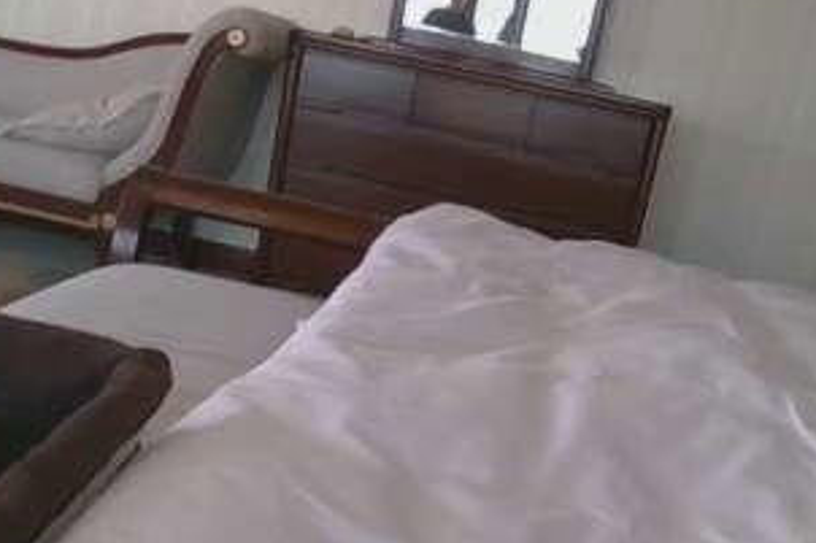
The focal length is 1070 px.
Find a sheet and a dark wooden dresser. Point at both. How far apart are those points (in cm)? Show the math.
Sheet: pixel (514, 466), depth ≈ 68.9 cm
Dark wooden dresser: pixel (390, 128), depth ≈ 320.7 cm
Difference across the image ≈ 75.9 cm
Depth difference = 320.7 − 68.9 = 251.8 cm
Straight-line distance = √(difference across the image² + depth difference²) = √(75.9² + 251.8²) = 263.0 cm
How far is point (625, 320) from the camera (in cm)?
119.7
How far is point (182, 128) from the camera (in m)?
2.999
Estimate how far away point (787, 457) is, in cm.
82.5
